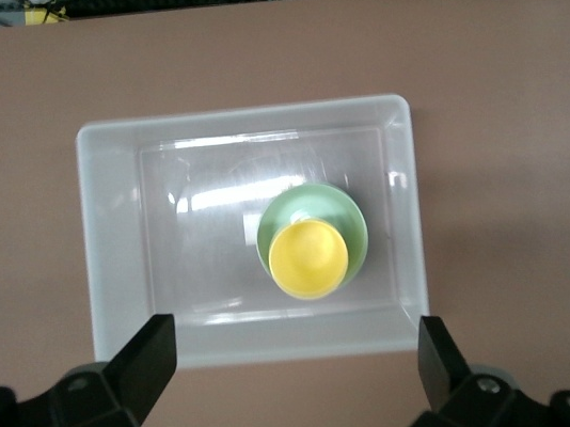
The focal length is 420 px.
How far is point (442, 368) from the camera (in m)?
0.119
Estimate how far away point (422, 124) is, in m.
0.487
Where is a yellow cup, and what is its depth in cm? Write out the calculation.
Position in the image: (310, 254)
Endpoints: (303, 220), (314, 298)
Span in the image = √((314 - 303)² + (298 - 220)²) = 79 px
True span ≈ 7.5 cm
Depth = focal length × true span / span in the image = 420 × 7.5 / 79 = 39.9 cm
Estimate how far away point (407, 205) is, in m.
0.416
